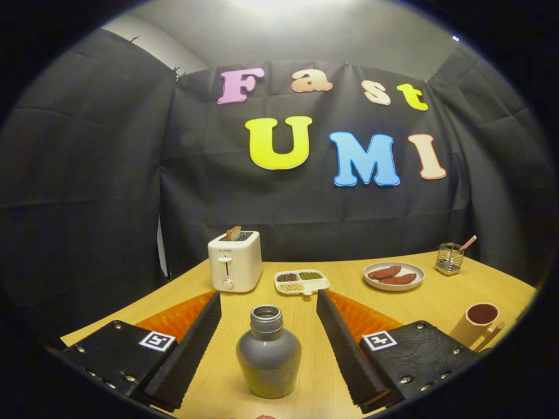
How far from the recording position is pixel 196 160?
0.83 metres

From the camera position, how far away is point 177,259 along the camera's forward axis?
2.817 ft

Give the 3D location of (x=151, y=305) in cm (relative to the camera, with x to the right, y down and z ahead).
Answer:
(-30.4, 26.3, 32.7)

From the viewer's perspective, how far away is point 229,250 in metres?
0.46

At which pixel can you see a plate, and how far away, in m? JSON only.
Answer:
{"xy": [393, 276], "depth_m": 0.483}

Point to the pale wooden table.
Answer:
[457,298]

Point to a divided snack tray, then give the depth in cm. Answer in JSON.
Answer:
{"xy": [301, 281], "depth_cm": 52.0}

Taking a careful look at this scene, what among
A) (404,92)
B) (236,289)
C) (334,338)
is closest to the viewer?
(334,338)

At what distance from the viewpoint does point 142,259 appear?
69.5cm

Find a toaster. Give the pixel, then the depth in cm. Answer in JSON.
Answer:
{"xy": [234, 260], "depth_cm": 45.8}

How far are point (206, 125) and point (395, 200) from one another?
38.61 inches

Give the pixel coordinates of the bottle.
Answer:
(268, 353)

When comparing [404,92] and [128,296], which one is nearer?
[128,296]

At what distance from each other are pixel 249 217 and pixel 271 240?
0.14 metres

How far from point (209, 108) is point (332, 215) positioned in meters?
0.85

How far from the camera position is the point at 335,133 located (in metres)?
0.78

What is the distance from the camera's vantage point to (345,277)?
1.794 ft

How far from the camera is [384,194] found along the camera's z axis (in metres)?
0.77

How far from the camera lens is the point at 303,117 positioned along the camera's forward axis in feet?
2.58

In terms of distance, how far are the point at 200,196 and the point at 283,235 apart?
42.5cm

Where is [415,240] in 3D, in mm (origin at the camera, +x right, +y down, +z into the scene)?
(660, 167, 755)

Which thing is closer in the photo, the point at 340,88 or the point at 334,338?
the point at 334,338

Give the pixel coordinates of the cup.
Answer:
(476, 326)
